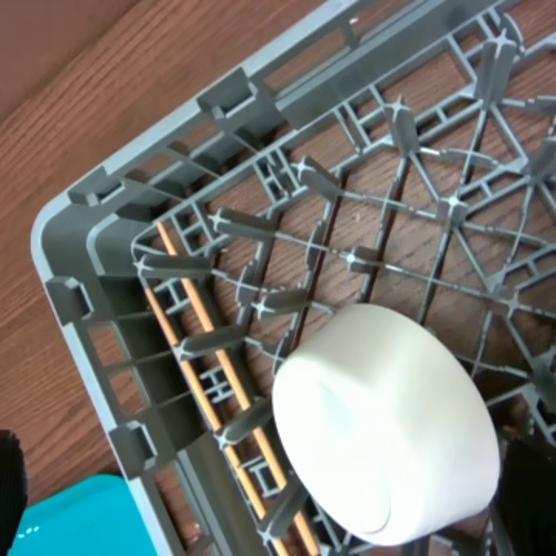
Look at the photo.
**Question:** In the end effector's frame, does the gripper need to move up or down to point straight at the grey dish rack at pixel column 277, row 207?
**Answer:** Down.

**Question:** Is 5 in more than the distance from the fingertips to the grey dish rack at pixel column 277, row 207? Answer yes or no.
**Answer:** No.

